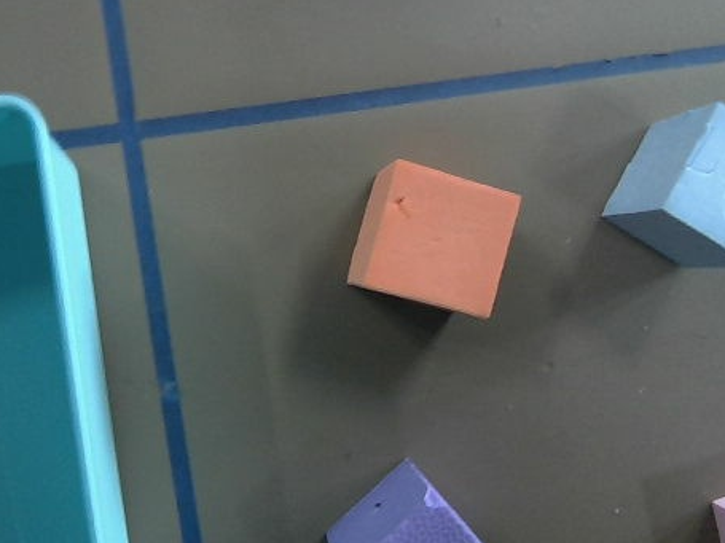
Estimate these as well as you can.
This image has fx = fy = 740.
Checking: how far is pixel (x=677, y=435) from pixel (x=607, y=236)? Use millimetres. About 121 millimetres
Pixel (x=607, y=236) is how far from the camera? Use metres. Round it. About 0.42 metres
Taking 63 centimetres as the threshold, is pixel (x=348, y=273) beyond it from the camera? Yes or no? No
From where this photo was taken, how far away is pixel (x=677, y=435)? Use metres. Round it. About 0.43 metres
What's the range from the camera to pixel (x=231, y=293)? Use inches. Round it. About 15 inches
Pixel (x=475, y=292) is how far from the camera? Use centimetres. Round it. About 35 centimetres
